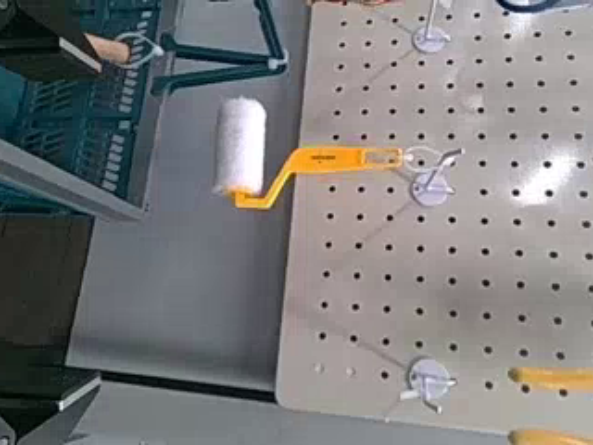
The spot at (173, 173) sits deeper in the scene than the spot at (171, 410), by 7.9 centimetres.
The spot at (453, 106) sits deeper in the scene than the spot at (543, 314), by 6.6 centimetres.
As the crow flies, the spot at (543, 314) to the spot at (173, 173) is 41.6 centimetres.
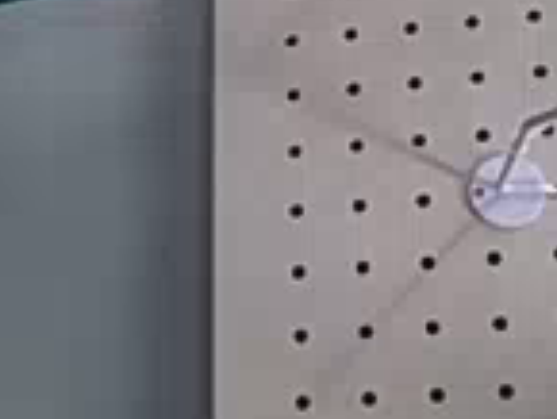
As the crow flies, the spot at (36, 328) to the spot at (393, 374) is 18.9 centimetres.
